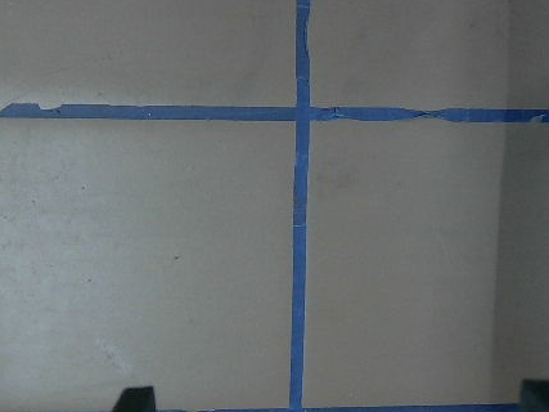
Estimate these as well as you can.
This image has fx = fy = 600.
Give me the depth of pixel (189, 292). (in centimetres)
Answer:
46.5 cm
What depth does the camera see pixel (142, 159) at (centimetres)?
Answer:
44.3 cm
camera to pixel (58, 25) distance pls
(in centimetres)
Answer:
42.2 cm
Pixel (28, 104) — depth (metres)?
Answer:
0.432 m
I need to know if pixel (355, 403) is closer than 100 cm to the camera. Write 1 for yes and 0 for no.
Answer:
1
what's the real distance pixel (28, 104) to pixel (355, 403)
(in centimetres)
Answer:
34.0 cm
